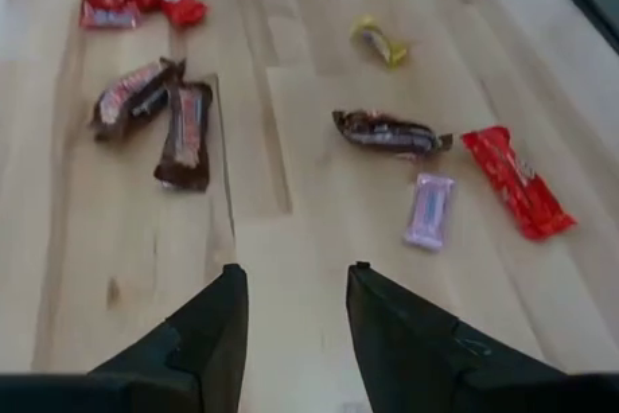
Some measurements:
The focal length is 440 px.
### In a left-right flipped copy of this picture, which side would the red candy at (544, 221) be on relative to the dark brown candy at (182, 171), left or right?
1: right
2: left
2

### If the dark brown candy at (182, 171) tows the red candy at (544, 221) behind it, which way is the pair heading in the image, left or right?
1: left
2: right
1

